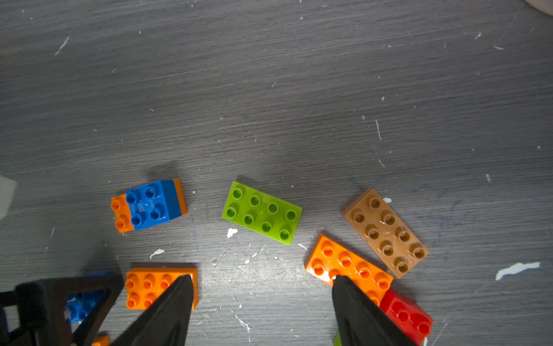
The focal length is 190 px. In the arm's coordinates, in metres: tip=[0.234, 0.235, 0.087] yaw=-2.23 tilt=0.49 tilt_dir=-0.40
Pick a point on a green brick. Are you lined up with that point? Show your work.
Green brick: at (261, 213)
Going straight down, the gripper lands at: (280, 241)
Offset right in the image ≈ -0.017 m
Offset up in the image ≈ 0.020 m
Image right, in the arm's axes = (cos(yaw), sin(yaw)) = (cos(-2.23), sin(-2.23)) = (-0.612, -0.790)
Image up, in the arm's axes = (-sin(yaw), cos(yaw)) = (0.790, -0.612)
Move = offset right · image right + offset up · image up = -0.017 · (-0.612, -0.790) + 0.020 · (0.790, -0.612) = (0.026, 0.001) m
Goal = tip + move = (0.234, 0.235) + (0.026, 0.001) = (0.260, 0.236) m
Length of the move = √(0.026² + 0.001²) = 0.026 m
Lined up (within 0.02 m)? 0.026 ≥ 0.02, so no
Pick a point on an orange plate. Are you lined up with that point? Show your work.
Orange plate: at (347, 265)
Going straight down, the gripper lands at: (280, 241)
Offset right in the image ≈ 0.053 m
Offset up in the image ≈ -0.017 m
Image right, in the arm's axes = (cos(yaw), sin(yaw)) = (cos(-2.23), sin(-2.23)) = (-0.612, -0.790)
Image up, in the arm's axes = (-sin(yaw), cos(yaw)) = (0.790, -0.612)
Move = offset right · image right + offset up · image up = 0.053 · (-0.612, -0.790) + (-0.017) · (0.790, -0.612) = (-0.046, -0.031) m
Goal = tip + move = (0.234, 0.235) + (-0.046, -0.031) = (0.188, 0.204) m
Length of the move = √((-0.046)² + (-0.031)²) = 0.055 m
Lined up (within 0.02 m)? 0.055 ≥ 0.02, so no
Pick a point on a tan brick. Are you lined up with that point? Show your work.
Tan brick: at (386, 232)
Going straight down, the gripper lands at: (280, 241)
Offset right in the image ≈ 0.083 m
Offset up in the image ≈ 0.009 m
Image right, in the arm's axes = (cos(yaw), sin(yaw)) = (cos(-2.23), sin(-2.23)) = (-0.612, -0.790)
Image up, in the arm's axes = (-sin(yaw), cos(yaw)) = (0.790, -0.612)
Move = offset right · image right + offset up · image up = 0.083 · (-0.612, -0.790) + 0.009 · (0.790, -0.612) = (-0.044, -0.071) m
Goal = tip + move = (0.234, 0.235) + (-0.044, -0.071) = (0.190, 0.164) m
Length of the move = √((-0.044)² + (-0.071)²) = 0.084 m
Lined up (within 0.02 m)? 0.084 ≥ 0.02, so no
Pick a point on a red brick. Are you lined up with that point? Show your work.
Red brick: at (407, 314)
Going straight down, the gripper lands at: (280, 241)
Offset right in the image ≈ 0.094 m
Offset up in the image ≈ -0.044 m
Image right, in the arm's axes = (cos(yaw), sin(yaw)) = (cos(-2.23), sin(-2.23)) = (-0.612, -0.790)
Image up, in the arm's axes = (-sin(yaw), cos(yaw)) = (0.790, -0.612)
Move = offset right · image right + offset up · image up = 0.094 · (-0.612, -0.790) + (-0.044) · (0.790, -0.612) = (-0.092, -0.047) m
Goal = tip + move = (0.234, 0.235) + (-0.092, -0.047) = (0.142, 0.188) m
Length of the move = √((-0.092)² + (-0.047)²) = 0.103 m
Lined up (within 0.02 m)? 0.103 ≥ 0.02, so no
